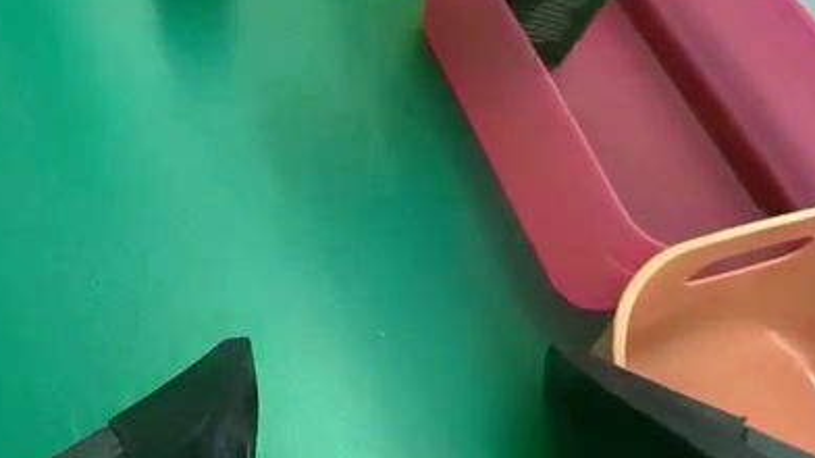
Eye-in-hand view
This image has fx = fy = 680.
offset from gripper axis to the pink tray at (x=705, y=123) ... 0.161 metres to the right and 0.002 metres up
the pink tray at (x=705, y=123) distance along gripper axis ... 0.224 metres
